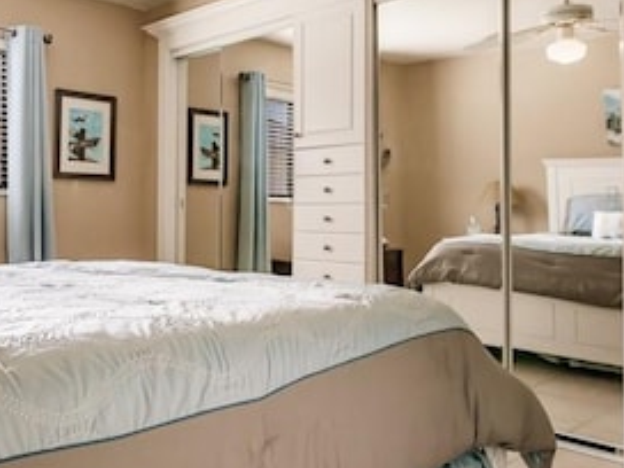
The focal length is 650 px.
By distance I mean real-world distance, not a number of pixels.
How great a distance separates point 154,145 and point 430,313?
3203 mm

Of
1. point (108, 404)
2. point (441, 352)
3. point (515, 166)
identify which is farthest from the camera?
point (515, 166)

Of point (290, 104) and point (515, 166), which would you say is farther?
point (290, 104)

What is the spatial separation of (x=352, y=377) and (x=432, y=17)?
2.46 m

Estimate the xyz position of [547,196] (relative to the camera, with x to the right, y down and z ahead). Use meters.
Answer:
(0.95, -0.16, 3.12)

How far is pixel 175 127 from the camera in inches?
174

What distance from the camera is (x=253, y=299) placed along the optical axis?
156 cm

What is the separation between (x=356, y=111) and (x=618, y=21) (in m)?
1.15

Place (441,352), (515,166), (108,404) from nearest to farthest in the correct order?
1. (108,404)
2. (441,352)
3. (515,166)

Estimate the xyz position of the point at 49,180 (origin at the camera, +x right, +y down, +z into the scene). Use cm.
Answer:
(-162, -34, 378)

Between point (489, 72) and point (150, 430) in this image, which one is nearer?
point (150, 430)

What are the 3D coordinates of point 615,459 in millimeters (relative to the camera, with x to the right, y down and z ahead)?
(1130, 884, 2942)

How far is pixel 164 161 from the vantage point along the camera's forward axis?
4444 millimetres

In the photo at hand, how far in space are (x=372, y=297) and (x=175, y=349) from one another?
2.25 feet

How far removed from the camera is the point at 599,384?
3.02 metres

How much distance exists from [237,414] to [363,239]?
2.46 metres

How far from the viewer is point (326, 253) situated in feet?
12.2

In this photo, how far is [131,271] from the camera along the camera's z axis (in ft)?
7.15

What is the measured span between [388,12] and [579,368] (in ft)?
6.18

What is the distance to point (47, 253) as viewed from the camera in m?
3.73

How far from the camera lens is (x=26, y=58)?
3679 mm

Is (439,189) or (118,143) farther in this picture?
(118,143)

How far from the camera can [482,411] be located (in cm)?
176
